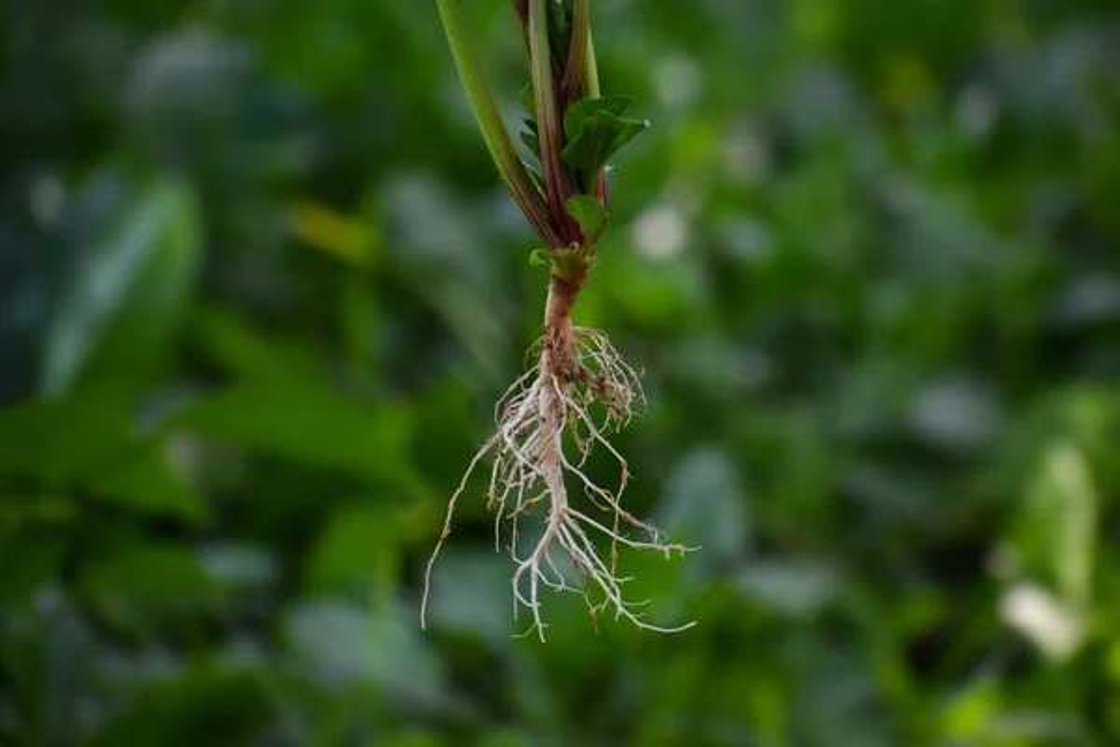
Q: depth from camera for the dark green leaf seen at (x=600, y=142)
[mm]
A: 487 millimeters
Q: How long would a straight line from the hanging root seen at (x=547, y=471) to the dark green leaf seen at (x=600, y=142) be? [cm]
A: 10.9 centimeters
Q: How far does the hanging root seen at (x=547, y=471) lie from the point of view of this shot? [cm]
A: 56.3 centimeters
